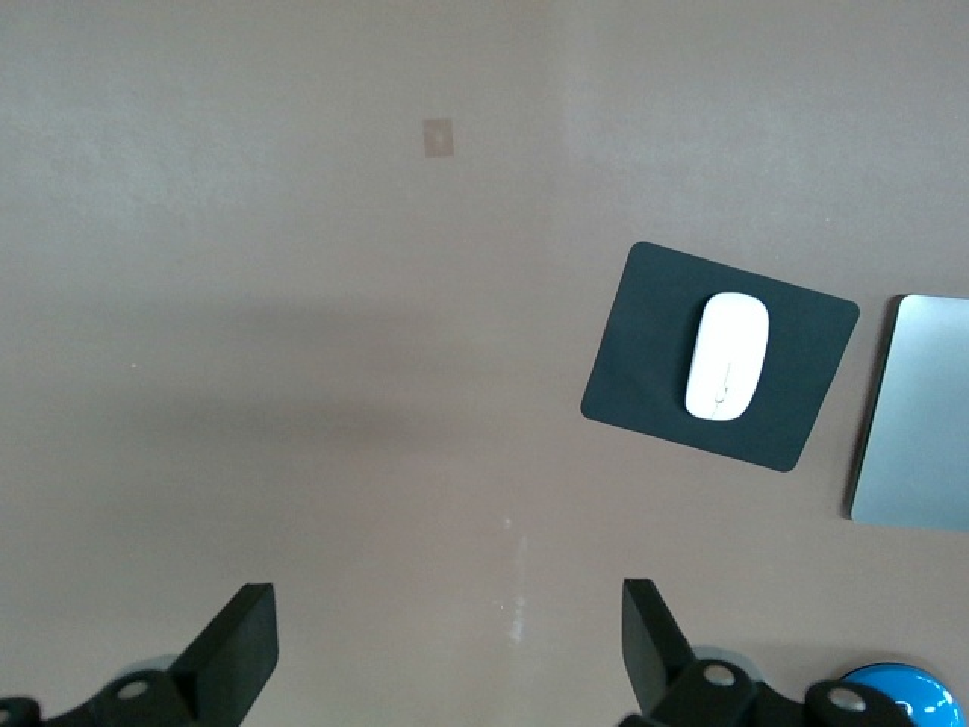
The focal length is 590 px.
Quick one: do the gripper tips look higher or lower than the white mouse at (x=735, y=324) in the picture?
lower
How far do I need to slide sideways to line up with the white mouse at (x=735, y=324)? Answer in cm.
right: 21.5 centimetres
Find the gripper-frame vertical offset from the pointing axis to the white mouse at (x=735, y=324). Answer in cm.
up: 7.1 centimetres
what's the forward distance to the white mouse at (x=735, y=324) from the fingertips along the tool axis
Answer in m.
0.333 metres
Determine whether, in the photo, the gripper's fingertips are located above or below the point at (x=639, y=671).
above
